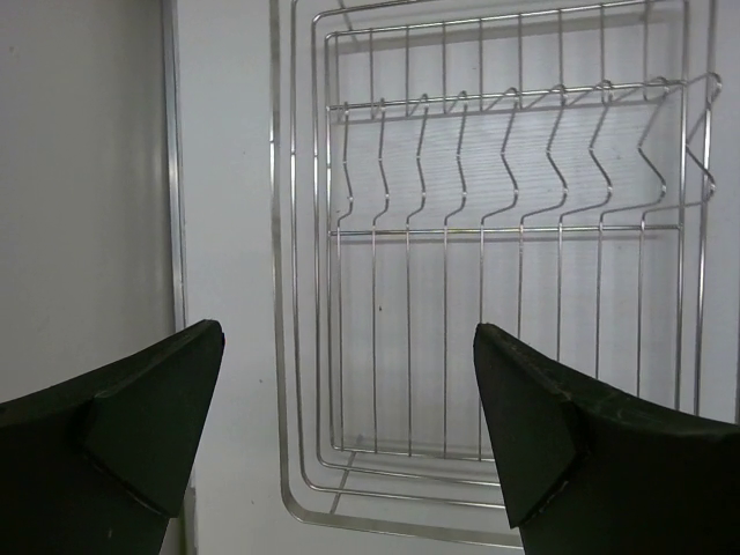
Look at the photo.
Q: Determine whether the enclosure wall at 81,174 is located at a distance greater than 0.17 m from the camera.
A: Yep.
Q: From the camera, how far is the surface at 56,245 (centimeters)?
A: 35.5 cm.
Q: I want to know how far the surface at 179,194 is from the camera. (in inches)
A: 18.1 in.
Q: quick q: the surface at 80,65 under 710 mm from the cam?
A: Yep.
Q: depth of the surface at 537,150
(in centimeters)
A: 38.0 cm.
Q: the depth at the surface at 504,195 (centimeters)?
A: 38.7 cm.
